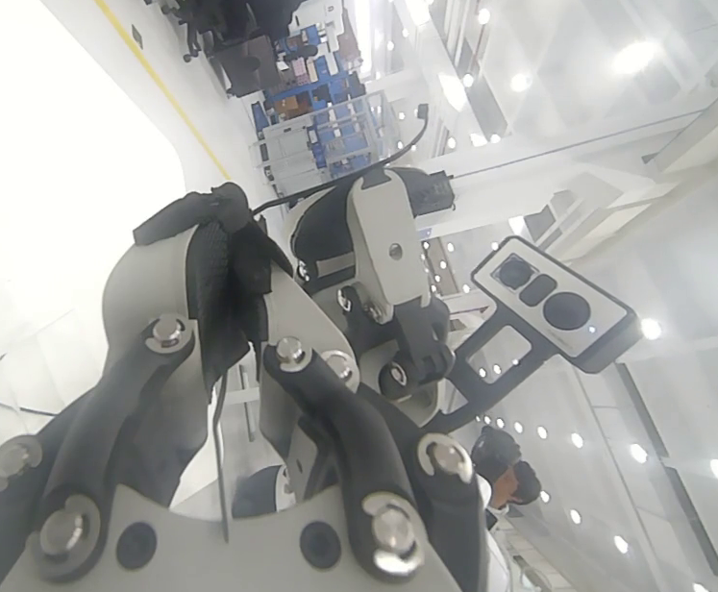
Estimate the distance from the camera to pixel <387, 328>. Answer in centimeters.
Maybe 23 cm.
Estimate the distance from the camera to pixel <551, 128>. Answer in centimeters.
Maybe 586 cm.
Estimate the distance from the camera to pixel <187, 263>. Answer in centimeters.
Maybe 10 cm.
Estimate the distance from the camera to pixel <191, 11>. Answer in centimeters.
Maybe 304 cm.
Estimate the distance from the camera to pixel <408, 39>. Answer in centimeters.
Maybe 610 cm.
Estimate the distance from the camera to pixel <154, 61>. Answer in centimeters.
Maybe 241 cm.
Work out how far pixel <205, 106> is from the camera's viewpoint. Answer in centimeters.
Approximately 333 cm.
What's the distance between pixel <408, 39> and pixel <205, 106> in centimeters?
~394 cm
